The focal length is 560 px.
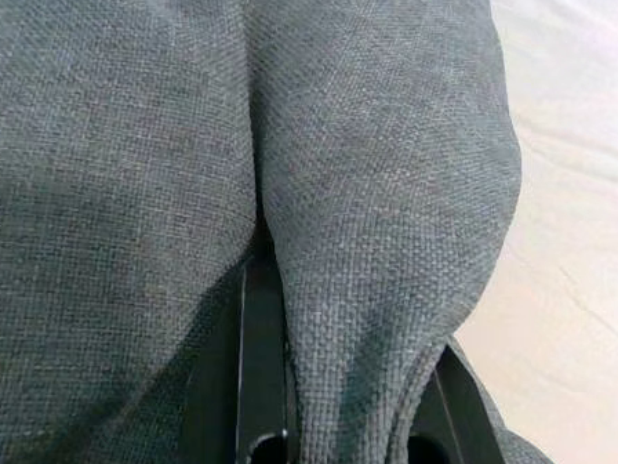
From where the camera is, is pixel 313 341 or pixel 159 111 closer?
pixel 313 341

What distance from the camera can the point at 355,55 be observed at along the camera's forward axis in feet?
0.333

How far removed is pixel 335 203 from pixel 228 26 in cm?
4.4

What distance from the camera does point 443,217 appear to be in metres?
0.084

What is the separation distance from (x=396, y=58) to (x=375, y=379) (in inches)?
2.40

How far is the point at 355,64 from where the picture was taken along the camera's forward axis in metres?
0.100

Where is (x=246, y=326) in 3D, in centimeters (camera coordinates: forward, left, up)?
(7.5, 0.9, -1.3)

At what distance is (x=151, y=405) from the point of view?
0.276 ft

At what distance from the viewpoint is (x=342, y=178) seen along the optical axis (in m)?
0.089

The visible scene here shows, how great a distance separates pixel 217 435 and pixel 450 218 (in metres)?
0.045

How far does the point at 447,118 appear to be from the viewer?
0.098 m

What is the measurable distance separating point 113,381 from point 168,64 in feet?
0.180

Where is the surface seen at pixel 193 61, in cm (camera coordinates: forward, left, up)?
(10.0, 2.1, 3.2)

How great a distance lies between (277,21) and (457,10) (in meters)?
0.042

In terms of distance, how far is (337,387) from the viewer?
7.0cm

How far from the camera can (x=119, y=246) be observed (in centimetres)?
8.5

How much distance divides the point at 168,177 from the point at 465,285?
49 millimetres

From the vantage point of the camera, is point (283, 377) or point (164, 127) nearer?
point (283, 377)

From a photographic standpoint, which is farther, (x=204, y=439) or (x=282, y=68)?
(x=282, y=68)

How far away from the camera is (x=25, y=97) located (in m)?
0.083

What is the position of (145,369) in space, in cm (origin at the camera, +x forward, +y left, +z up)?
(8.5, 2.5, -2.1)
